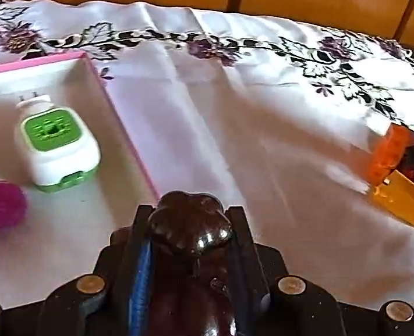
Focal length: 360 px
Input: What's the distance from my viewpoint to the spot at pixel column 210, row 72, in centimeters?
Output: 38.2 centimeters or so.
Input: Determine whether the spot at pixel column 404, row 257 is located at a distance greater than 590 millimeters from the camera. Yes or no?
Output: no
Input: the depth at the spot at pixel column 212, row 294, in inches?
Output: It's roughly 4.4 inches from the lens.
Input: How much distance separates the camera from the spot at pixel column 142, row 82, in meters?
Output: About 0.344 meters.
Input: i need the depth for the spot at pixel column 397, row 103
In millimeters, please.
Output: Around 441 millimeters.
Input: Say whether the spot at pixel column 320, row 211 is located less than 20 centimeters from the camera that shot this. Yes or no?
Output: no
